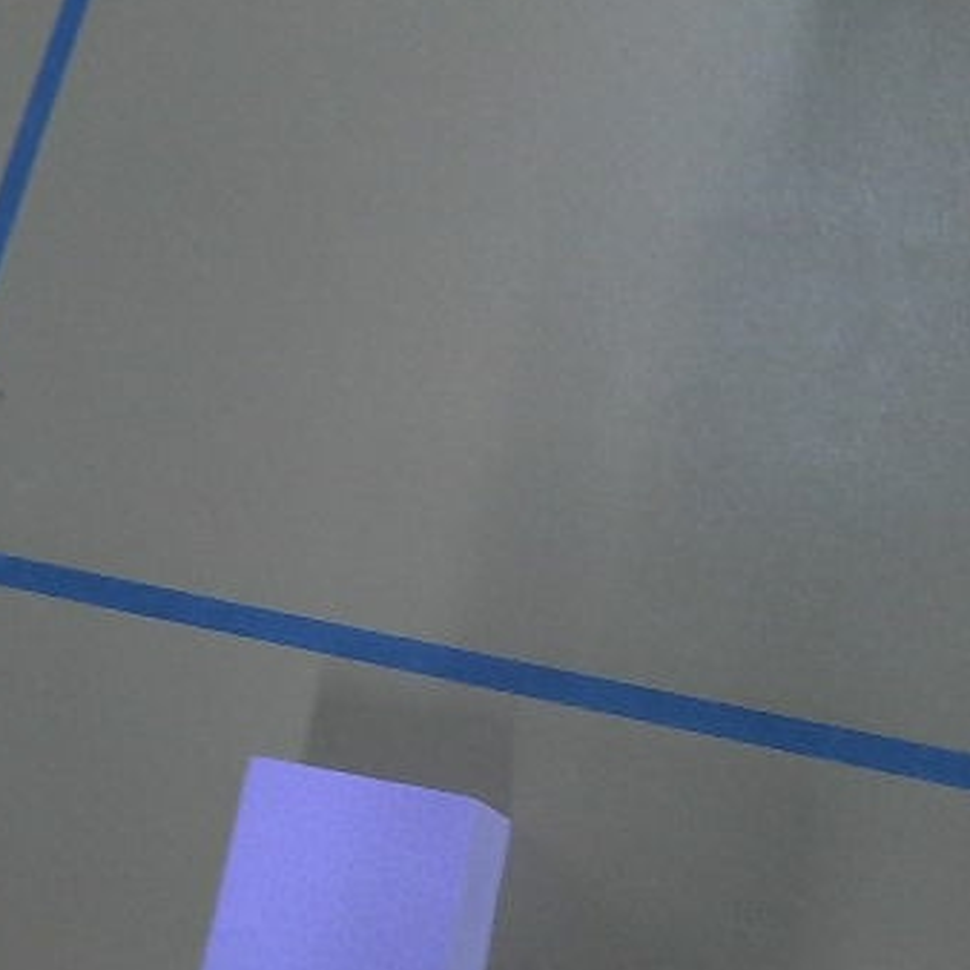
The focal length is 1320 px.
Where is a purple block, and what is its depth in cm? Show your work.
Position in the image: (363, 882)
Endpoints: (224, 877), (488, 930)
Span in the image = √((488 - 224)² + (930 - 877)²) = 269 px
Real span ≈ 7.3 cm
Distance from the camera = focal length × real span / span in the image = 1320 × 7.3 / 269 = 35.8 cm
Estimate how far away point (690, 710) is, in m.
0.39
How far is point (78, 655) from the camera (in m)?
0.42
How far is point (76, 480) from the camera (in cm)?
43.4
